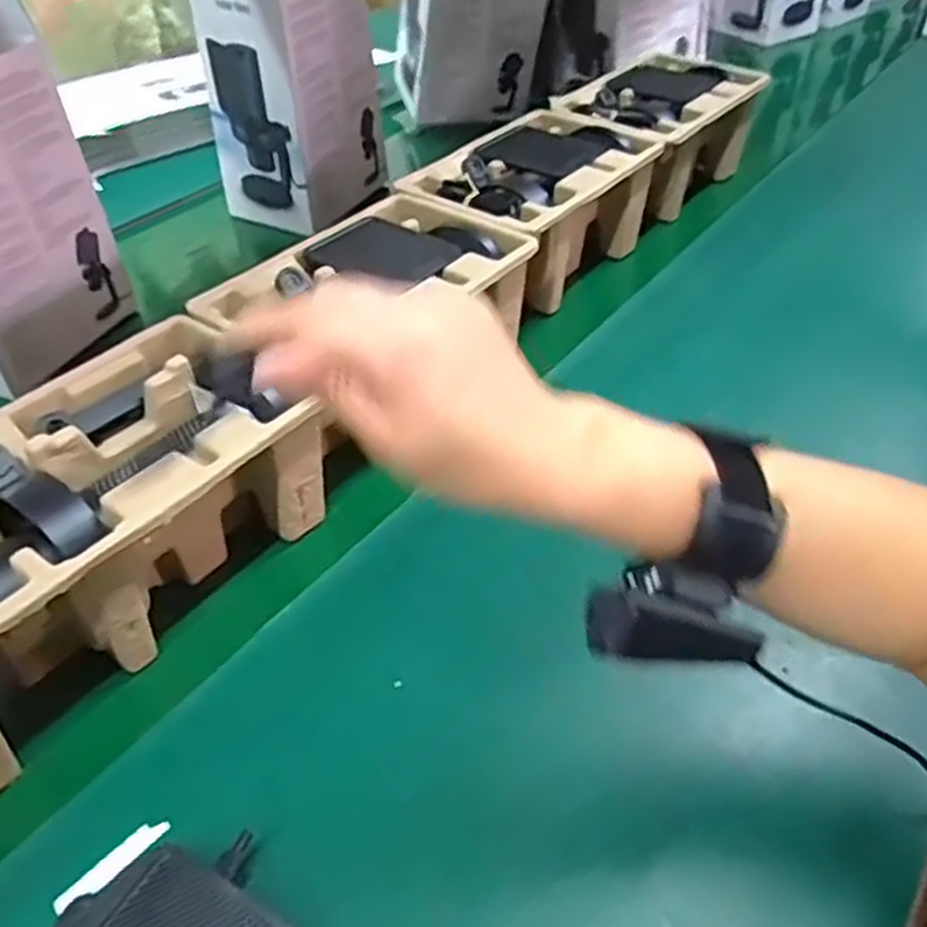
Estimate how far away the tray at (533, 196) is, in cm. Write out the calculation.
Edge pixels: (397, 186), (663, 146)
Physical span ≈ 25.1 cm
Span in pixels = √((663 - 397)² + (186 - 146)²) = 269 px
Focal length ≈ 820 px
Depth = focal length · physical span / span in pixels = 820 · 25.1 / 269 = 76.5 cm
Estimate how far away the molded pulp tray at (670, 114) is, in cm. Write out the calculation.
Edge pixels: (650, 187), (770, 79)
Physical span ≈ 18.0 cm
Span in pixels = √((770 - 650)² + (187 - 79)²) = 161 px
Depth = focal length · physical span / span in pixels = 820 · 18.0 / 161 = 91.7 cm
